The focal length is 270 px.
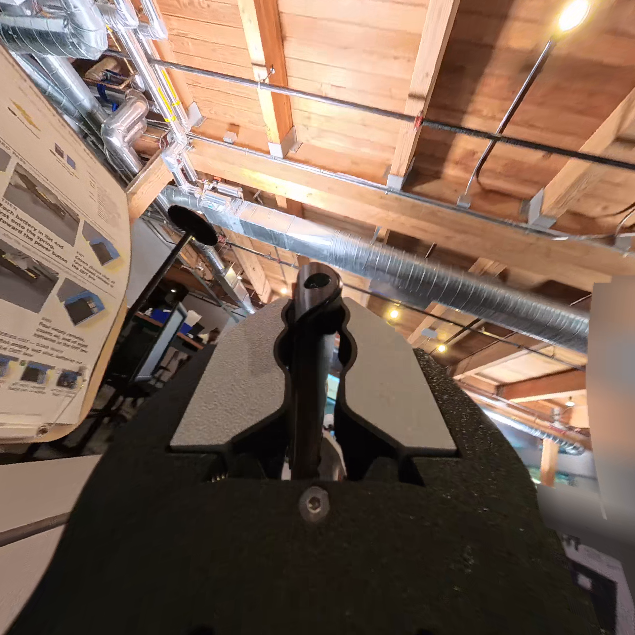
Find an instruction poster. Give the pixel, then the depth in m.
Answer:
(51,275), 0.325 m

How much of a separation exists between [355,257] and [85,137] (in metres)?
3.41

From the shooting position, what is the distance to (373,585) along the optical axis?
4.0 cm

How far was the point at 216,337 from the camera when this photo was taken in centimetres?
428.3

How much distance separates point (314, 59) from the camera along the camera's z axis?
212.8 cm

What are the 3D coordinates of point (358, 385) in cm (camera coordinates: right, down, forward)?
(1.2, 2.0, 8.0)

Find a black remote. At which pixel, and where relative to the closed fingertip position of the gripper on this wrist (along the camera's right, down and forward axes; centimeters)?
(314, 360), offset (0.0, 2.8, -2.3)

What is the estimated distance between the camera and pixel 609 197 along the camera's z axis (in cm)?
211.4

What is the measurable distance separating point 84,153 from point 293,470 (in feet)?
1.87

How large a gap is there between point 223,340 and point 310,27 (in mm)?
2836

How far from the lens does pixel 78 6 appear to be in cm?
171.4

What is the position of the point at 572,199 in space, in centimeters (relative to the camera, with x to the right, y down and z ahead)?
(188.0, -87.1, 196.3)

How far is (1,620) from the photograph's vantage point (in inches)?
9.73

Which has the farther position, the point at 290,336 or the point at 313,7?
the point at 313,7

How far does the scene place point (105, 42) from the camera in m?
1.92

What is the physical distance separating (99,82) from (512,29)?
351.7cm

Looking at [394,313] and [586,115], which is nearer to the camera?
[586,115]

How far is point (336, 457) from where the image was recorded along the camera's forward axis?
21.3 centimetres

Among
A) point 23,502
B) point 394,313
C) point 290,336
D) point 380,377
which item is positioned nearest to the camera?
point 380,377
